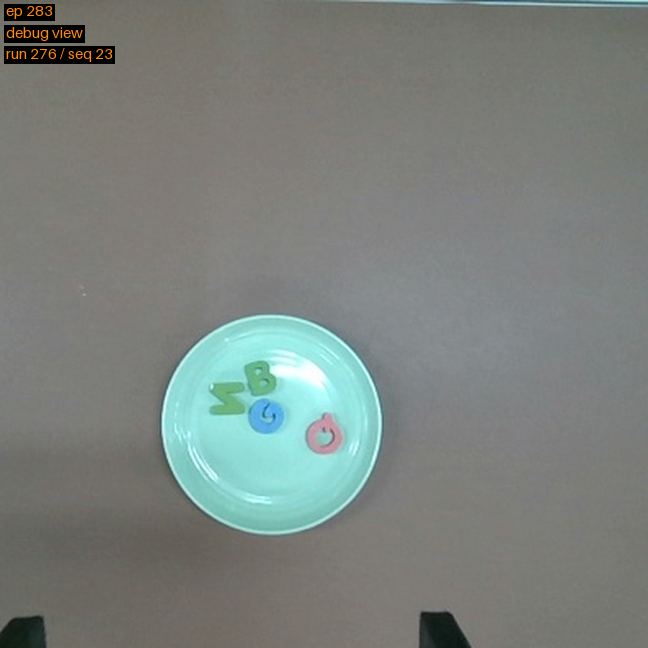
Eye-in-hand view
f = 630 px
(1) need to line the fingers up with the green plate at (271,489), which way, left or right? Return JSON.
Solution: {"estimate": "right"}
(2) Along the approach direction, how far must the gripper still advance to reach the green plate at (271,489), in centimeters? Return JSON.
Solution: {"estimate_cm": 41.8}
